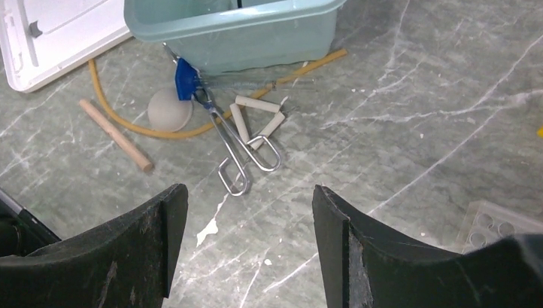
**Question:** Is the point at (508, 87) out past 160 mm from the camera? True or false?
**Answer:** true

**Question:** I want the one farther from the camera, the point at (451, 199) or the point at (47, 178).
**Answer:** I think the point at (47, 178).

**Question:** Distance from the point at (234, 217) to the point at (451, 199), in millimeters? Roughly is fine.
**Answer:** It comes to 243 mm.

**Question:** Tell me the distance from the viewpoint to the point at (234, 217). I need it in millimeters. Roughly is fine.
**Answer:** About 393 mm from the camera.

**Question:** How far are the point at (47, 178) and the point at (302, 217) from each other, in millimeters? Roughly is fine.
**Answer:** Straight line: 368 mm.

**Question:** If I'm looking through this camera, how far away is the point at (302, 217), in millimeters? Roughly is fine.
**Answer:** Its depth is about 378 mm.

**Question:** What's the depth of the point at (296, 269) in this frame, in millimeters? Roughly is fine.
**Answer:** 368 mm, roughly.

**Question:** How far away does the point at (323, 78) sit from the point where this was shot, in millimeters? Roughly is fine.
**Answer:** Roughly 407 mm from the viewpoint.

